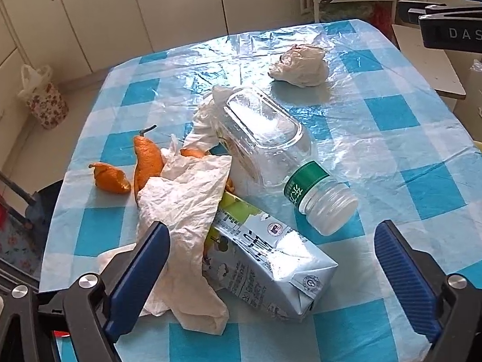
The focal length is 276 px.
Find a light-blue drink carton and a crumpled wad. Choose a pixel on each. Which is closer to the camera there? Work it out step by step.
Light-blue drink carton: pixel (273, 261), depth ≈ 16.7 cm
Crumpled wad: pixel (300, 66), depth ≈ 33.2 cm
Compare the depths: 16.7 < 33.2
Closer to the camera: light-blue drink carton
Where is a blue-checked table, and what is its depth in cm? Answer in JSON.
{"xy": [398, 145], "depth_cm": 27.5}
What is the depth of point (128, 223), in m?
0.236
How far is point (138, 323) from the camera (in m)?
0.171
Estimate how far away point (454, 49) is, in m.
0.124
